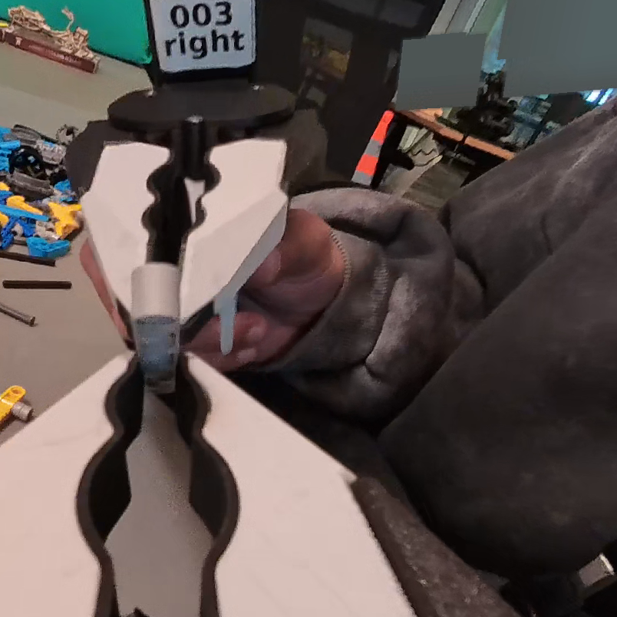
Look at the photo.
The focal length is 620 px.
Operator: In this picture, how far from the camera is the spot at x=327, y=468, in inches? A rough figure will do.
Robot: Maybe 4 inches.
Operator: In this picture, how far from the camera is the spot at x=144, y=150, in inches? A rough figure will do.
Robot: Maybe 9 inches.
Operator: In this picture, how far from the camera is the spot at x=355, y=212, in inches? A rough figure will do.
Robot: Maybe 13 inches.
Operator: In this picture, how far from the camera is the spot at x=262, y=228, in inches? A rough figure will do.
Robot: Maybe 7 inches.
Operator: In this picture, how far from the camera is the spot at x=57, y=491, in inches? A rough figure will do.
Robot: Maybe 3 inches.
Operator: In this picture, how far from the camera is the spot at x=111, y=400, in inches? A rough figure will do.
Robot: Maybe 4 inches.
